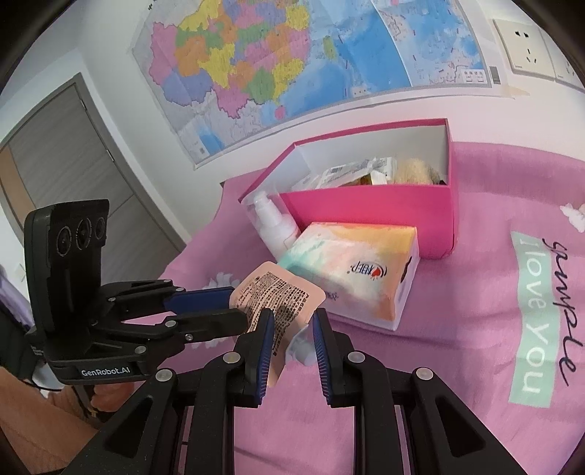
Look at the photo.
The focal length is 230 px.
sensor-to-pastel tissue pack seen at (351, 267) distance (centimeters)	18.0
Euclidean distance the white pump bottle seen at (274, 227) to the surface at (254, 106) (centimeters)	35.8
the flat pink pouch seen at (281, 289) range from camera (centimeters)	14.2
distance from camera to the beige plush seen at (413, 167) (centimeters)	18.8
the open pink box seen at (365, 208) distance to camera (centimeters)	20.5
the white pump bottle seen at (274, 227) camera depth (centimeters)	24.7
